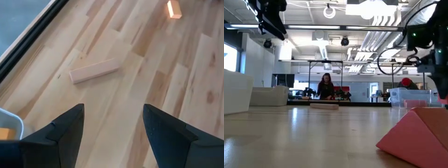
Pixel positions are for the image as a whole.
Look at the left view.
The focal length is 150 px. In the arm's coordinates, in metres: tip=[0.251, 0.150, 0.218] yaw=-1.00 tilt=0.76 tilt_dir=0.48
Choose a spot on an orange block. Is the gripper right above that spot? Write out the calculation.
Orange block: pixel (1, 134)
Going straight down, the gripper lands at: (98, 136)
Error right in the image ~ -0.183 m
Error up in the image ~ 0.001 m
Image right, in the arm's axes = (cos(yaw), sin(yaw)) = (cos(-1.00), sin(-1.00)) = (0.540, -0.841)
Image up, in the arm's axes = (-sin(yaw), cos(yaw)) = (0.841, 0.540)
Move = error right * image right + error up * image up = -0.183 * (0.540, -0.841) + 0.001 * (0.841, 0.540) = (-0.098, 0.154) m
Target = tip + move = (0.251, 0.150) + (-0.098, 0.154) = (0.153, 0.304) m
Distance to move = sqrt((-0.098)**2 + 0.154**2) = 0.183 m
Lined up (within 0.02 m)? 0.183 >= 0.02, so no
